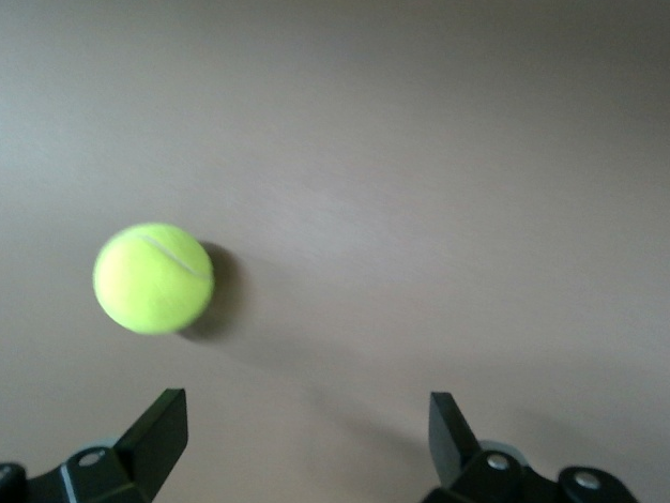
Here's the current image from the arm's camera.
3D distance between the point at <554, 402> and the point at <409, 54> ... 0.212 metres
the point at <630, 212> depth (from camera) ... 0.208 metres
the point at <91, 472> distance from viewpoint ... 0.101 metres
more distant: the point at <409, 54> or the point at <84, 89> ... The point at <84, 89>
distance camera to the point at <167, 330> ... 0.238 metres
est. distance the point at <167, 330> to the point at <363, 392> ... 0.118 metres
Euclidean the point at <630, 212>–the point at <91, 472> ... 0.248 metres
